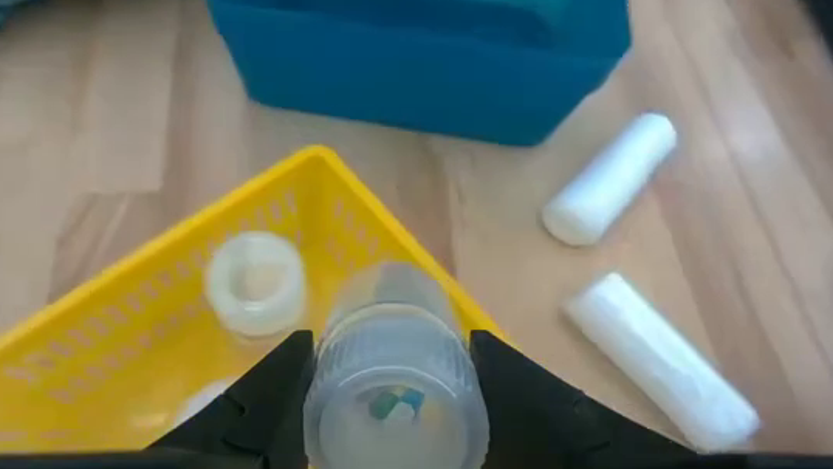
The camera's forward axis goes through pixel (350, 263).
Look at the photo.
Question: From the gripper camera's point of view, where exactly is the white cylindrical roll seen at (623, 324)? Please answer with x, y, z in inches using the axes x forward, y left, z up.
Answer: (8.1, -4.5, -1.0)

